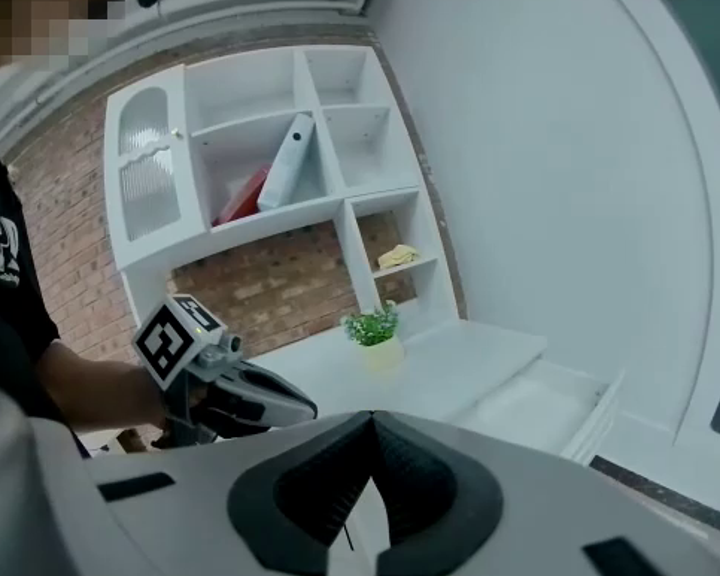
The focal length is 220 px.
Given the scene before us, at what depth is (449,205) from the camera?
1045 mm

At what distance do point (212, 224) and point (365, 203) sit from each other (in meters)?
0.478

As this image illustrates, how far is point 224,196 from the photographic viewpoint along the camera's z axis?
0.751 m

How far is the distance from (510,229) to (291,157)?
811 mm

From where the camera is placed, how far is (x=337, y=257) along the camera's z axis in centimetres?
95.3

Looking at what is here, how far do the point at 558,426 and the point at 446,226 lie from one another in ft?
3.297

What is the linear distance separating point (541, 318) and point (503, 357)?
459mm

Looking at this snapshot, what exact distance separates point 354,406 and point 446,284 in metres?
0.520

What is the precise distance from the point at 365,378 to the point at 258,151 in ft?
2.825

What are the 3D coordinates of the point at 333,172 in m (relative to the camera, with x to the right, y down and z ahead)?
(-0.084, -0.353, 0.652)

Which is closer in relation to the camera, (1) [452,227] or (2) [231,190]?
(2) [231,190]

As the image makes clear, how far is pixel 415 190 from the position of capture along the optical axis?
2.386 feet

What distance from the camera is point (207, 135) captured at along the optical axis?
548mm

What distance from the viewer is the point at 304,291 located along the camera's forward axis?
0.919m

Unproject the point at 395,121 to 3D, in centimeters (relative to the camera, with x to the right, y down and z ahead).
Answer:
(12.0, -60.1, 70.8)

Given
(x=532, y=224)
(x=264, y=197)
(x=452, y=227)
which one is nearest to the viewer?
(x=264, y=197)

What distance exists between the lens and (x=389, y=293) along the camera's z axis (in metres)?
1.031

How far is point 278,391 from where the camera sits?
21.5 cm

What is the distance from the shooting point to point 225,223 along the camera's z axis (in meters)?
0.602

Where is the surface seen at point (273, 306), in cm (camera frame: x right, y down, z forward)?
(-35.1, 7.3, 88.6)

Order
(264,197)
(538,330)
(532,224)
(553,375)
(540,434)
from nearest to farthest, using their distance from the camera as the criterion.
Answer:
(540,434)
(553,375)
(264,197)
(532,224)
(538,330)

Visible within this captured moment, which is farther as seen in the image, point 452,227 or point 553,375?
point 452,227

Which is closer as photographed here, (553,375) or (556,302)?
(553,375)
